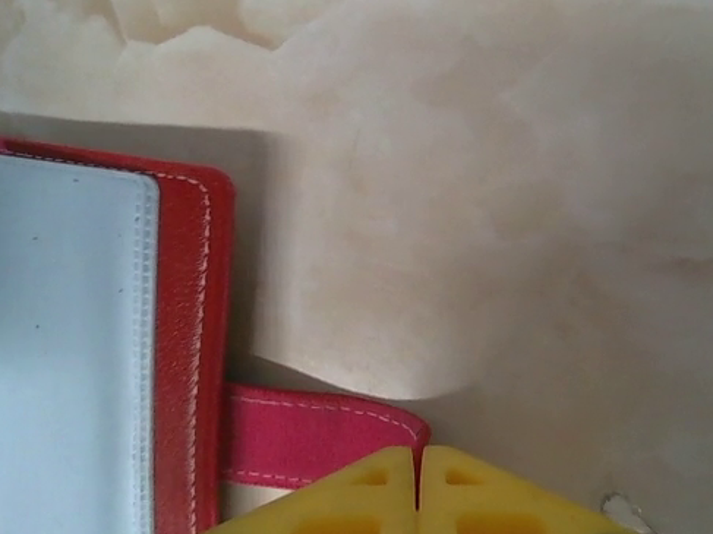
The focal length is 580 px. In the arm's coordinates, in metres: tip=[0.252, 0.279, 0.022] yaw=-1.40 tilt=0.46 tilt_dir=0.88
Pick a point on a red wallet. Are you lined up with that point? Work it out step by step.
Red wallet: at (88, 199)
Where the gripper would land: (442, 443)
Error right in the picture ~ -0.061 m
Error up in the picture ~ 0.045 m
Picture right, in the arm's axes = (cos(yaw), sin(yaw)) = (cos(-1.40), sin(-1.40)) = (0.170, -0.985)
Picture up, in the arm's axes = (-sin(yaw), cos(yaw)) = (0.985, 0.170)
Move = error right * picture right + error up * picture up = -0.061 * (0.170, -0.985) + 0.045 * (0.985, 0.170) = (0.034, 0.068) m
New position = tip + move = (0.252, 0.279) + (0.034, 0.068) = (0.286, 0.347) m
Distance to move = sqrt(0.034**2 + 0.068**2) = 0.076 m
Lined up (within 0.02 m)? 0.076 >= 0.02, so no
